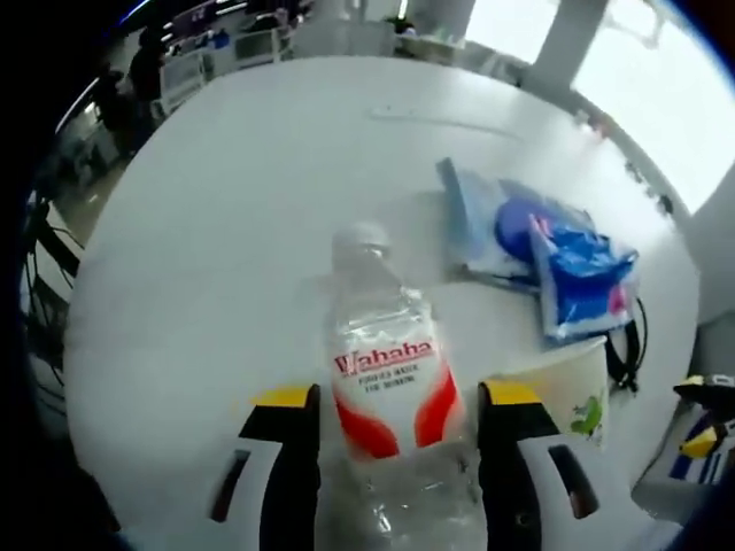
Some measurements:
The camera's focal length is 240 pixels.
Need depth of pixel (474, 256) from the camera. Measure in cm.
I'd estimate 17.1 cm.
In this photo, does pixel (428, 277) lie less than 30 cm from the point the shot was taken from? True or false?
true
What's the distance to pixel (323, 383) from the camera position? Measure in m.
I'd estimate 0.128 m.
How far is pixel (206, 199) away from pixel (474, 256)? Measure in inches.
9.8 in
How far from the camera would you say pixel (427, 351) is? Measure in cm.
It's roughly 9.0 cm from the lens.
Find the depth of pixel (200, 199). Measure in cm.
The depth is 17.6 cm.
